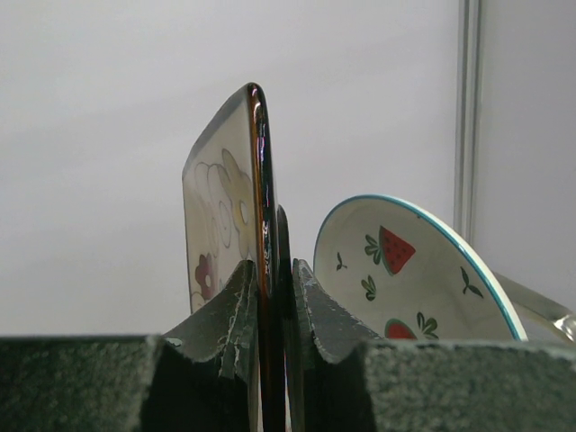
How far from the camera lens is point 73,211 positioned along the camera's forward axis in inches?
19.72

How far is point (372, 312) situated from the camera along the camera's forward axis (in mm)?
289

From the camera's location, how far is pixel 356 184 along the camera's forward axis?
2.267ft

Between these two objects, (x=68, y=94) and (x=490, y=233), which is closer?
(x=68, y=94)

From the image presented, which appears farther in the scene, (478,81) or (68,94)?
(478,81)

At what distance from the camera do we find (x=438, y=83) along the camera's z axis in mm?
700

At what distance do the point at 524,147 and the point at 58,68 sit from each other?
0.71 metres

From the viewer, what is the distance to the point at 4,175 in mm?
455

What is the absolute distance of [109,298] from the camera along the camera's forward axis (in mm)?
555

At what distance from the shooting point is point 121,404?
0.03m

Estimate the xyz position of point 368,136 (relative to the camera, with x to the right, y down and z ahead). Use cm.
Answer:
(13.6, -13.5, 66.8)

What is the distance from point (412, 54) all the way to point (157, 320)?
1.968 feet

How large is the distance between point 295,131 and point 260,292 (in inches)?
20.31

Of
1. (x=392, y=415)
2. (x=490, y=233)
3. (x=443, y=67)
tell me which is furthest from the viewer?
(x=490, y=233)

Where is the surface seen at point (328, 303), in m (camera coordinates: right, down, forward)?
(0.010, 0.022, 0.097)

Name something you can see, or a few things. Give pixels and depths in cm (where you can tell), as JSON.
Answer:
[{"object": "white strawberry plate", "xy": [399, 271], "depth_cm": 24.7}, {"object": "square floral plate", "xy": [221, 211]}]

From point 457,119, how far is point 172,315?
623 millimetres

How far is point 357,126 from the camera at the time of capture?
0.65 m
